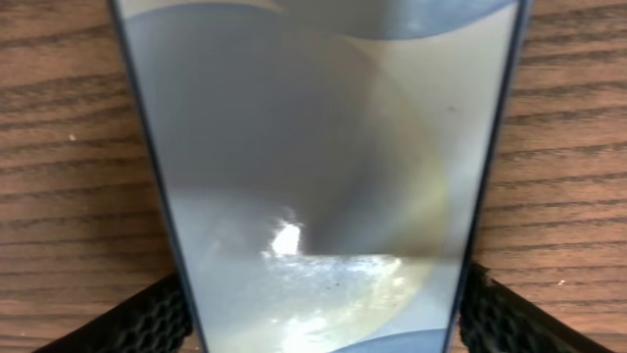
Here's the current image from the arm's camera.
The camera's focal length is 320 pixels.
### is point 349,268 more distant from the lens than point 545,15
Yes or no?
yes

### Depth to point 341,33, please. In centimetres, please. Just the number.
6.2

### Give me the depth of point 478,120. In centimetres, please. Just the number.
7.1

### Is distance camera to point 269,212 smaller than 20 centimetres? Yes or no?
yes

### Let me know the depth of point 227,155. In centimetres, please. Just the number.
7.2

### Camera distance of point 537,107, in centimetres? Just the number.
7.4

